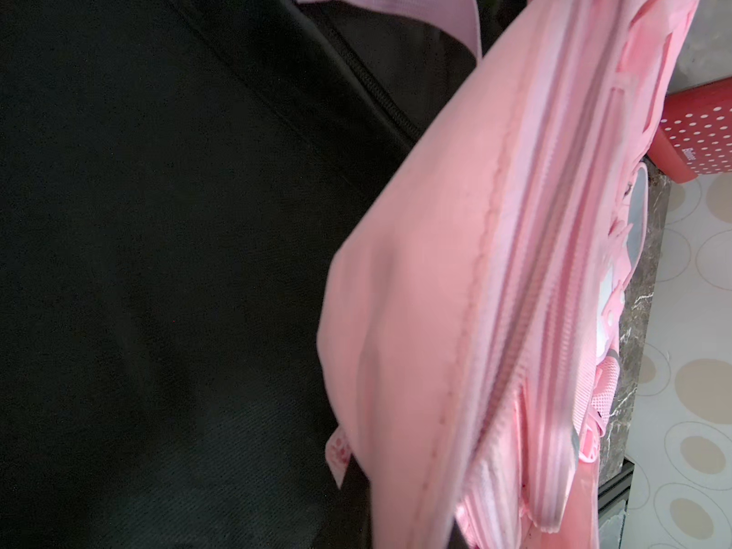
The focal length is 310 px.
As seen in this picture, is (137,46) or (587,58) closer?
(587,58)

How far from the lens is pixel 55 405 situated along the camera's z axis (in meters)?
0.09

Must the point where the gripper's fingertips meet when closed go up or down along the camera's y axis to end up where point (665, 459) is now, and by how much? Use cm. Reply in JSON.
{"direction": "down", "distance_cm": 28.9}

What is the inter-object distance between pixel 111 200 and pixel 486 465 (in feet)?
0.41

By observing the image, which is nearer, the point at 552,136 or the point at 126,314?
the point at 552,136

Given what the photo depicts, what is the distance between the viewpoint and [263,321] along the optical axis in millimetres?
128

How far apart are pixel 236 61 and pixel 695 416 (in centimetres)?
84.1

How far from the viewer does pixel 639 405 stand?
0.59 m

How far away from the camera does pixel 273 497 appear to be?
12.6 cm

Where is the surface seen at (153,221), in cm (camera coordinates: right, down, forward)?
(-6.9, -1.6, 10.7)

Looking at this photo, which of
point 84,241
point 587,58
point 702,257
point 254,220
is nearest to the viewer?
point 587,58

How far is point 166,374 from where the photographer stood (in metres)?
0.11

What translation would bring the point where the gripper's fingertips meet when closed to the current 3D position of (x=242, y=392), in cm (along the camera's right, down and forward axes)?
(-5.5, -0.8, 2.8)

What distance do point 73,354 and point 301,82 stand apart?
0.382 feet

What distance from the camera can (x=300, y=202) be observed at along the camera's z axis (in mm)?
135

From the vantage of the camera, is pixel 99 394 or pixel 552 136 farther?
pixel 99 394

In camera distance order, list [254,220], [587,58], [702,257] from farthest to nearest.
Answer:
[702,257]
[254,220]
[587,58]

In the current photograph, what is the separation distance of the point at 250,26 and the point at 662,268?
79.7 centimetres

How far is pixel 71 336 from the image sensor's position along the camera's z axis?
0.10m

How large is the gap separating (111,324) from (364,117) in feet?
0.40

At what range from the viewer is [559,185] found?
0.194ft

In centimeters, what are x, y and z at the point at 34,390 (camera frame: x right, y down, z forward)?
(-9.0, 3.0, 9.2)

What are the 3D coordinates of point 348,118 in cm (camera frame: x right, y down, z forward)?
(-0.7, -6.7, 14.2)

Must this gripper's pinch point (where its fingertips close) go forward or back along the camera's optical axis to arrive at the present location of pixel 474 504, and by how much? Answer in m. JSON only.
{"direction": "back", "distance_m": 0.024}

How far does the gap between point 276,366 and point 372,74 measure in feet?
0.43

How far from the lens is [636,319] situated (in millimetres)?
512

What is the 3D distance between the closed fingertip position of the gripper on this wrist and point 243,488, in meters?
0.06
